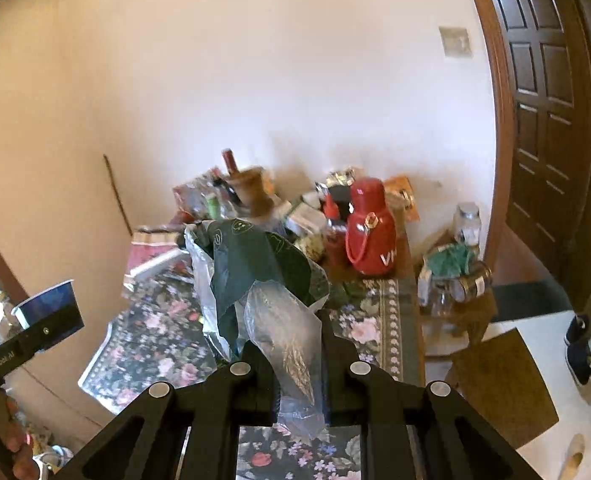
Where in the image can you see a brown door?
(556, 123)

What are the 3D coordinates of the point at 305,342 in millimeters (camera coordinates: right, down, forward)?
(4, 38, 92)

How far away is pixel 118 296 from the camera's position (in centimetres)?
101.2

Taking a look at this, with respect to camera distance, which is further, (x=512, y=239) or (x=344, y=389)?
(x=512, y=239)

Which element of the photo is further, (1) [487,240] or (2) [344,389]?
(1) [487,240]

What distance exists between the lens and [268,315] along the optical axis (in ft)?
0.318

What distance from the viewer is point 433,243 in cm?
84.2

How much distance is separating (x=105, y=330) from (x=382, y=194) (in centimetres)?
122.7

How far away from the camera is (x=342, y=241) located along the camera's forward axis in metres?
0.565

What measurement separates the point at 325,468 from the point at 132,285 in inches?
29.01

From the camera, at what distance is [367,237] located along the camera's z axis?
1.533 ft

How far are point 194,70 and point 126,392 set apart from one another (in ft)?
3.070

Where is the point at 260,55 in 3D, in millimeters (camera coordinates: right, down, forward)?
(-101, -547, 625)

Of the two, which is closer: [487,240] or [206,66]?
[206,66]

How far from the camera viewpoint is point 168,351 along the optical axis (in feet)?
1.615

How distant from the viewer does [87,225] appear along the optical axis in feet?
2.885

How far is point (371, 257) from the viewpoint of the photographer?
494 mm

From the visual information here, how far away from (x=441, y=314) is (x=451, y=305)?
0.152 feet
